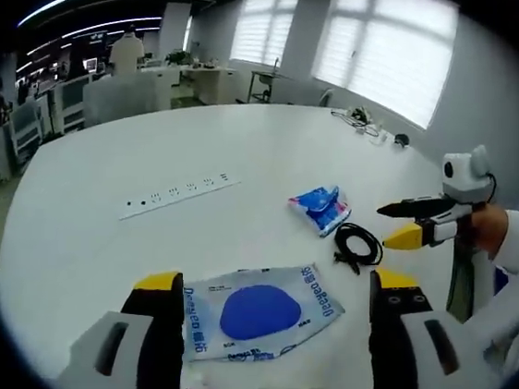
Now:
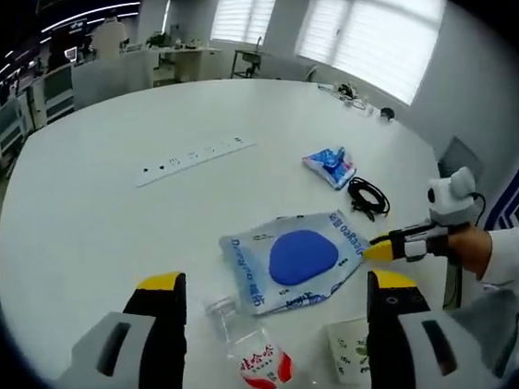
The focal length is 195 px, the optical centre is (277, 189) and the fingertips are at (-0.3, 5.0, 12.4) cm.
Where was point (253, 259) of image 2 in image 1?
[205, 308]
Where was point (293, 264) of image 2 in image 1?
[246, 319]
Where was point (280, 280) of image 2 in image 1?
[229, 332]
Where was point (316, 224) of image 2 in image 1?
[282, 279]
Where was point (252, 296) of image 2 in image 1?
[195, 342]
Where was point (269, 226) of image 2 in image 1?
[227, 278]
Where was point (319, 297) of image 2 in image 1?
[266, 355]
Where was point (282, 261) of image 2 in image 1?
[235, 314]
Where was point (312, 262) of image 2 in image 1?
[268, 320]
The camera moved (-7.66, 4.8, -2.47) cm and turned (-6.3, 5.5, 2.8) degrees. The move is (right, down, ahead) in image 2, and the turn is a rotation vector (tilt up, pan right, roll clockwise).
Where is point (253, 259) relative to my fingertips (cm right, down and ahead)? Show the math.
Match in image 1: (205, 308)
Lens distortion: too large to triangulate
Estimated depth ≈ 23.6 cm
Right of the camera ≈ -3.0 cm
Down from the camera ≈ 8.8 cm
From the fingertips = (right, down, depth) - fingertips = (-3.0, 8.8, 23.6) - (-0.3, 5.0, 12.4) = (-2.7, 3.8, 11.2) cm
Between the fingers? no
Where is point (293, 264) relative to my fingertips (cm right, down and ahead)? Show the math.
Match in image 1: (246, 319)
Lens distortion: too large to triangulate
Estimated depth ≈ 24.6 cm
Right of the camera ≈ 2.1 cm
Down from the camera ≈ 10.0 cm
From the fingertips = (right, down, depth) - fingertips = (2.1, 10.0, 24.6) - (-0.3, 5.0, 12.4) = (2.4, 5.0, 12.2) cm
Between the fingers? no
